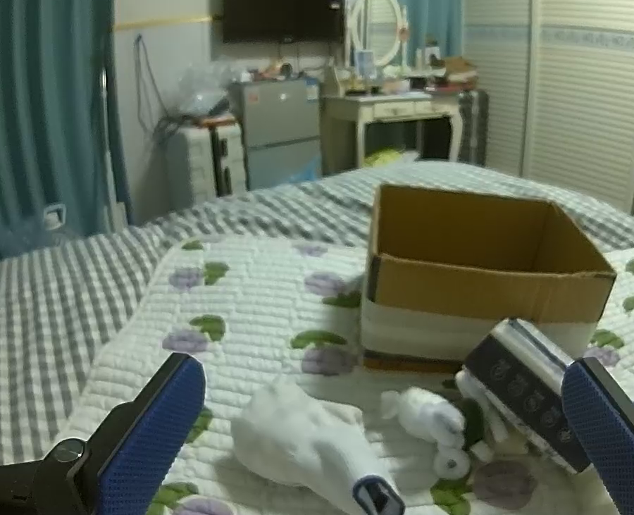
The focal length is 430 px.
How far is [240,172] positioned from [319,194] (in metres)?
1.23

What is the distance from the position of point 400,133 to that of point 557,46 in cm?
112.8

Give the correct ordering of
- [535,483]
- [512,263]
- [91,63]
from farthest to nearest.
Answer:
1. [91,63]
2. [512,263]
3. [535,483]

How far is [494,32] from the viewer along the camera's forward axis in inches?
94.73

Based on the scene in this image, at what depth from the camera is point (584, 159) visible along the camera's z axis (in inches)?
83.31

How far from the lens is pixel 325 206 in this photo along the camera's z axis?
0.68 m

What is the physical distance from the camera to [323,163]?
2.47m

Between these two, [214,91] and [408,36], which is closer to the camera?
[214,91]

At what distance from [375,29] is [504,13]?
2.883 ft

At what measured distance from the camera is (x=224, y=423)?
0.33 m

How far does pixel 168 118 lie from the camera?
1.96m

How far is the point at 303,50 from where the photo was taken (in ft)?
7.24

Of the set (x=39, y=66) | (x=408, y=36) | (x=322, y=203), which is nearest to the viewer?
(x=322, y=203)

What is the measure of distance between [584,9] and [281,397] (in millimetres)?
2573

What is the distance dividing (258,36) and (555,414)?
2.23m

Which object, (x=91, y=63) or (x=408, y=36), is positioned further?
(x=408, y=36)

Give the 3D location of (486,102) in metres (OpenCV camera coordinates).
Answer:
(1.046, -0.975, 2.457)

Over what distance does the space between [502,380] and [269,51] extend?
87.74 inches

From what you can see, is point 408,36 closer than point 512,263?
No

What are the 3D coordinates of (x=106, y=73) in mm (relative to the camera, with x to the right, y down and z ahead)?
(-1057, -862, 1804)

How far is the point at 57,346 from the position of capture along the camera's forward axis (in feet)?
1.24

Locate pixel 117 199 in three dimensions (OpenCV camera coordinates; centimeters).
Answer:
(-100.4, -27.5, 199.6)

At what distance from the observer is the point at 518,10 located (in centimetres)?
218.2
